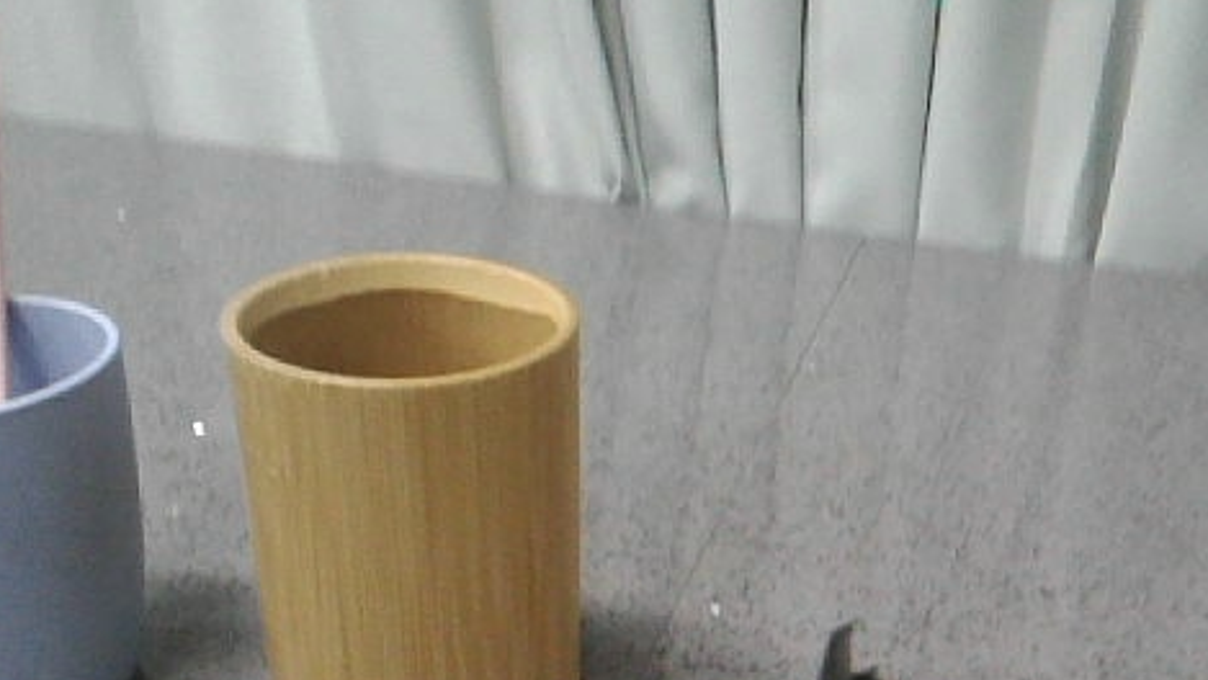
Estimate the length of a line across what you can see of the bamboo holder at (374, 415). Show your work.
Physical size ≈ 7.6 cm
Edges: (256, 544), (578, 544)
Size in the image = 578 − 256 = 322 px
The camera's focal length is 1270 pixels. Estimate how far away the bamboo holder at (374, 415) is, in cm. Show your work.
Depth = focal length × physical size ÷ size in the image = 1270 × 7.6 ÷ 322 = 30.0 cm
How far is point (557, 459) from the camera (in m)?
0.31
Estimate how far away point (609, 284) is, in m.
0.68
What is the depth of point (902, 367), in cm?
61.2
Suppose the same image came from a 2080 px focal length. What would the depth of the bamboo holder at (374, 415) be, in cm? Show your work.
Depth = focal length × physical size ÷ size in the image = 2080 × 7.6 ÷ 322 = 49.1 cm
